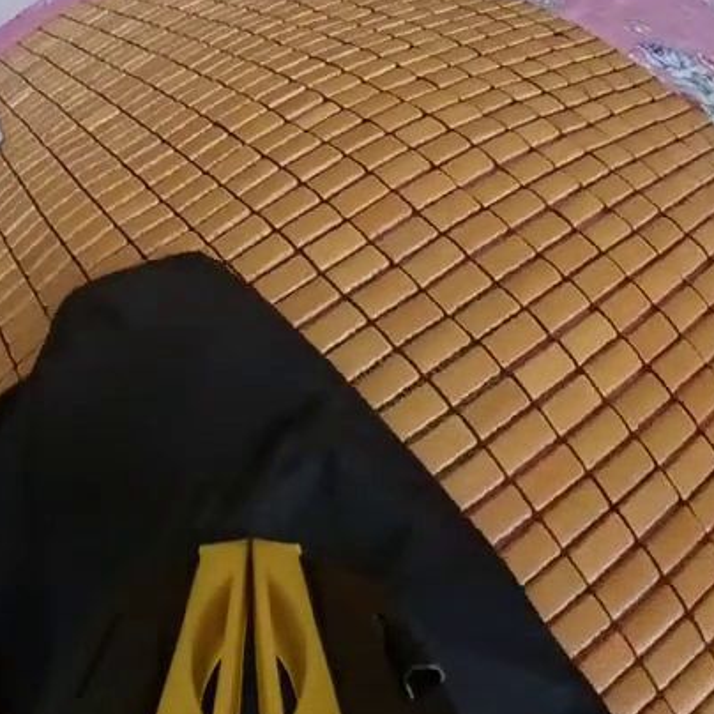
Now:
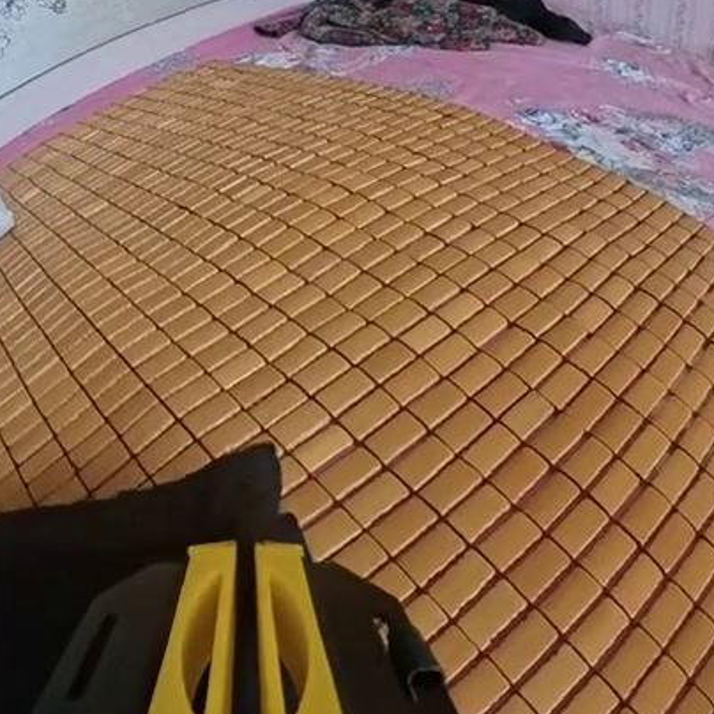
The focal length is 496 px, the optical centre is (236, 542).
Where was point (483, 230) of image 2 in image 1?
[617, 211]
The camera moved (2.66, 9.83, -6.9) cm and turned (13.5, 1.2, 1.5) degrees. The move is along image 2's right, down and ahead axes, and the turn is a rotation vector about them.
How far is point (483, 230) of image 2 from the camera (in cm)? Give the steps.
Same point in image 1: (617, 211)
Lens distortion: too large to triangulate
Depth ~ 33.2 cm
